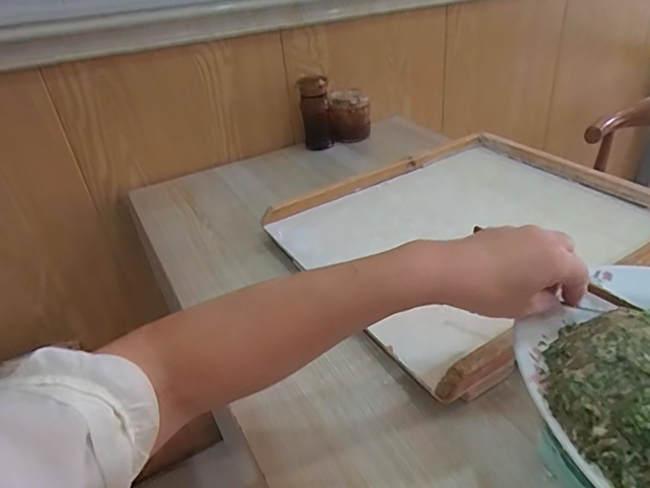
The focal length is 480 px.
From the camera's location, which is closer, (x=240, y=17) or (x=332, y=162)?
(x=240, y=17)

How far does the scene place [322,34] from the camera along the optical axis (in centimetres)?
88.7

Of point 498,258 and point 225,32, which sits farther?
point 225,32

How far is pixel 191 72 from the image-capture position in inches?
32.44

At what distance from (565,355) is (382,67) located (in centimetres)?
81.5

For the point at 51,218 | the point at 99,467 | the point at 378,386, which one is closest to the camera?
the point at 99,467

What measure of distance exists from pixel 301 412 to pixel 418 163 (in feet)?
1.550

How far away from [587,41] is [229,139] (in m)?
1.014

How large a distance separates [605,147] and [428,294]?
0.981 metres

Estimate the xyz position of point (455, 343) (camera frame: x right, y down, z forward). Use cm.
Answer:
(12.9, 9.8, 46.5)

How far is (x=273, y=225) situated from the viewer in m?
0.680

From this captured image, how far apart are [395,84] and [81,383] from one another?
3.054 feet

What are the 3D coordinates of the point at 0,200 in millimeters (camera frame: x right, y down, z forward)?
(-518, -69, 809)

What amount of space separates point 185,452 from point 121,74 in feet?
3.006

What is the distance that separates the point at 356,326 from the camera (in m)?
0.335

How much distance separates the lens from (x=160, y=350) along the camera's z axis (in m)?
0.311

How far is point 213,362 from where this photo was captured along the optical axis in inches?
12.32

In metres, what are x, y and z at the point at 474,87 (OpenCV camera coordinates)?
(0.381, -0.396, 1.190)

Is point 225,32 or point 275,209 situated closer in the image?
point 275,209

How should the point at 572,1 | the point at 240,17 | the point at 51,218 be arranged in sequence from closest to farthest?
the point at 240,17 < the point at 51,218 < the point at 572,1

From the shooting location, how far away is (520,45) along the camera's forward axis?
118.4 centimetres

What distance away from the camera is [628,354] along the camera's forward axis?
272 millimetres

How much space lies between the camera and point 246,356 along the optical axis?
317 mm
